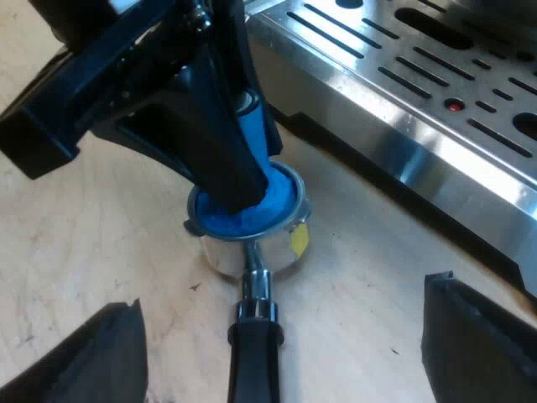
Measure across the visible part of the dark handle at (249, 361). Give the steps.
Actual size: about 2.0 cm
Opposite edges: (231, 361), (277, 361)
Size in the image = 277 - 231 = 46 px
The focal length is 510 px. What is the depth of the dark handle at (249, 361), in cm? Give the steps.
Distance = focal length * actual size / size in the image = 510 * 2.0 / 46 = 22.2 cm
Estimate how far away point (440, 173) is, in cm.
26.0
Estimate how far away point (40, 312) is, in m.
0.260
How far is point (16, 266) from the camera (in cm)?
27.8
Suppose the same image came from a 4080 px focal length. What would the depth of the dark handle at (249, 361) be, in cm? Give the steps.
Distance = focal length * actual size / size in the image = 4080 * 2.0 / 46 = 177.4 cm
